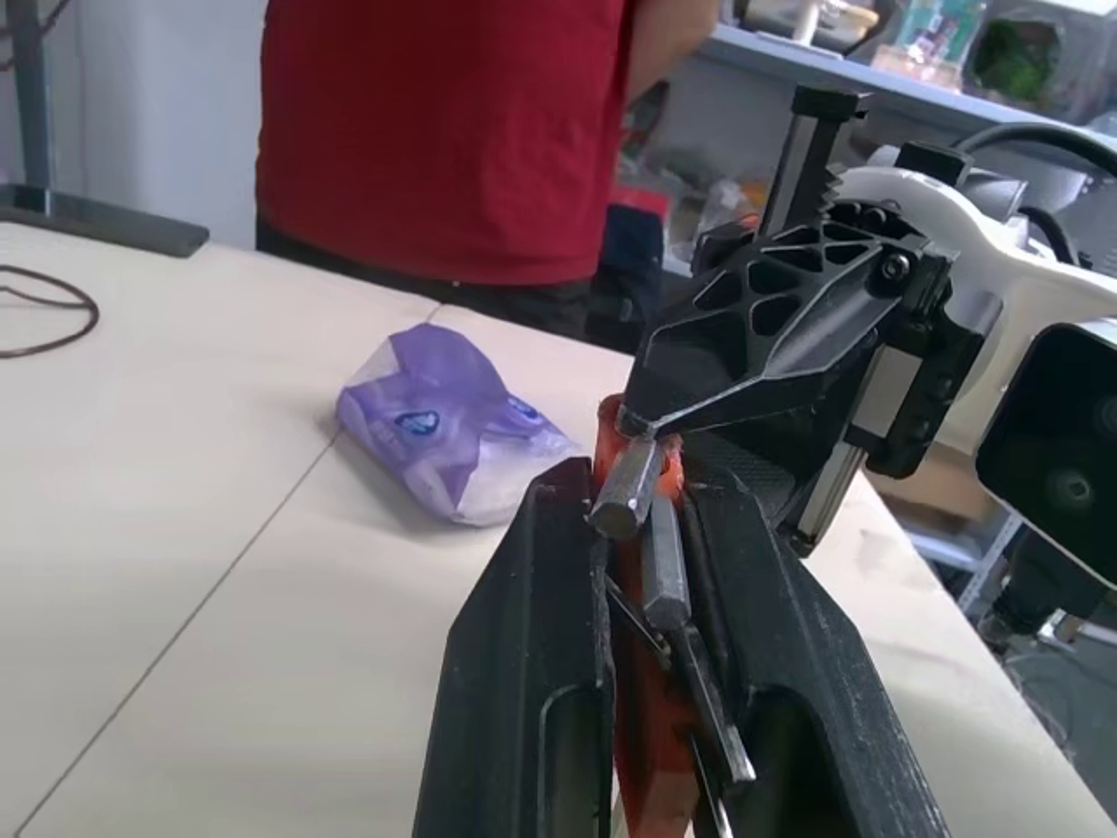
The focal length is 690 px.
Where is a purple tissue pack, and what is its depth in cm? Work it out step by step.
Pixel: (451, 440)
Opposite edges: (400, 482), (500, 379)
Apparent size = sqrt((500 - 400)**2 + (482 - 379)**2) = 144 px
Actual size ~ 7.6 cm
Distance = focal length * actual size / apparent size = 690 * 7.6 / 144 = 36.4 cm
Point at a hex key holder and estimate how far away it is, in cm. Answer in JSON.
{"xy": [632, 697], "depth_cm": 6.8}
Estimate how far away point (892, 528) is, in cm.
48.9
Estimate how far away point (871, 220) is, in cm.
13.6
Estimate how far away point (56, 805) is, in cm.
18.5
